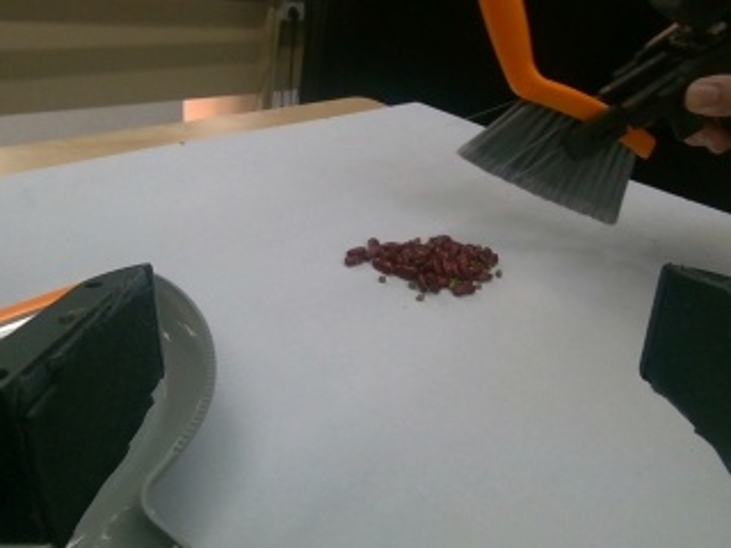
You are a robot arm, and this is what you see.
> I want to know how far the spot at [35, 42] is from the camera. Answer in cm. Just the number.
128.6
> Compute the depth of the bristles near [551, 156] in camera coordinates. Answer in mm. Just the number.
369
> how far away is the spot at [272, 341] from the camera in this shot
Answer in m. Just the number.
0.257
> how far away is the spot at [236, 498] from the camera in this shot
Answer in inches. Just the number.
7.2
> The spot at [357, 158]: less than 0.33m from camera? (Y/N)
N.
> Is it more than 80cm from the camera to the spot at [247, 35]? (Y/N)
Y.
